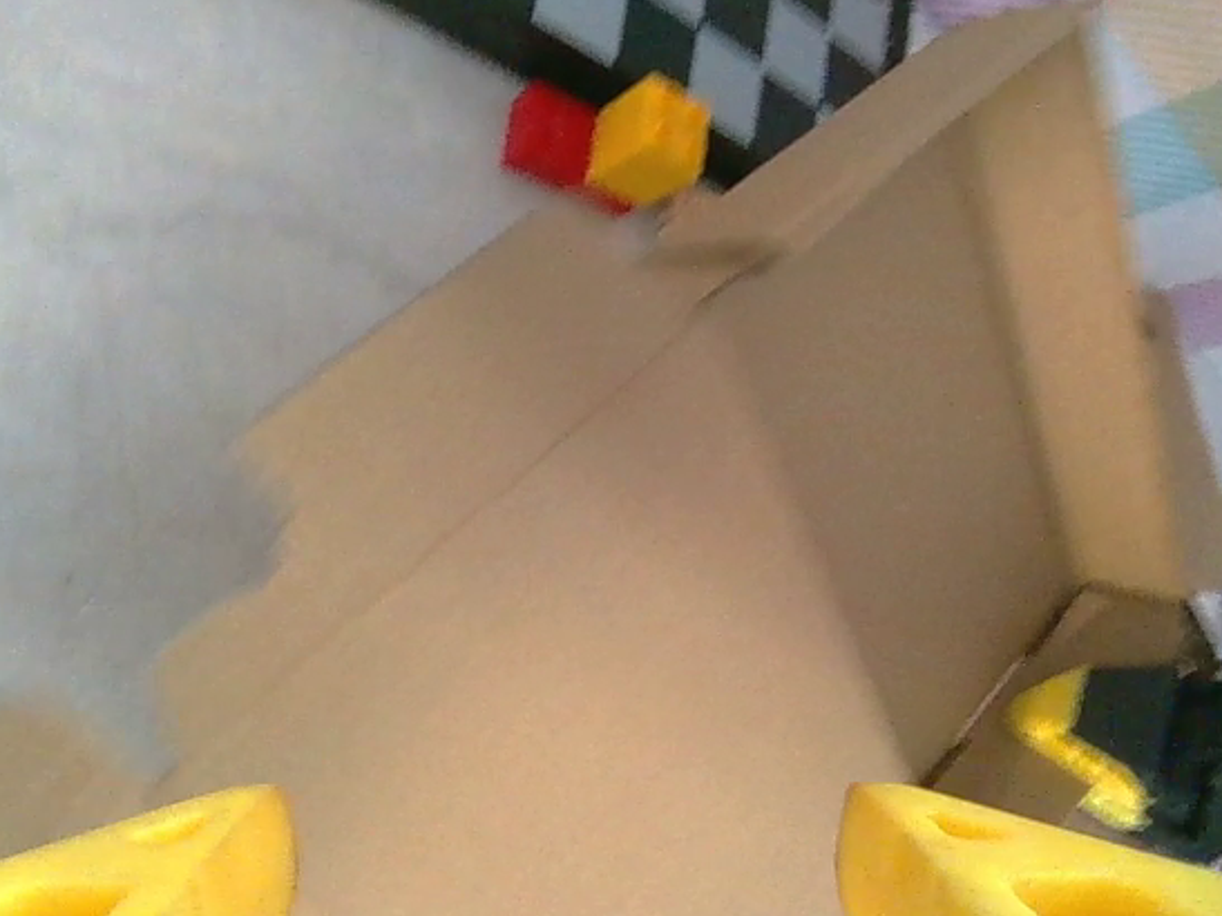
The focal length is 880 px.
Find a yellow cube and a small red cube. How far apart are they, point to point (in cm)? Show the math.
Yellow cube: pixel (651, 139), depth: about 34.7 cm
Small red cube: pixel (550, 135), depth: about 36.7 cm
Offset across the image: about 4.1 cm
Depth offset = 36.7 - 34.7 = 2.0 cm
Straight-line distance = sqrt(offset across the image^2 + depth offset^2) = sqrt(4.1^2 + 2.0^2) = 4.6 cm
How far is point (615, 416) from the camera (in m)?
0.21
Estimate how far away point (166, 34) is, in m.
0.31
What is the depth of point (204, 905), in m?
0.07
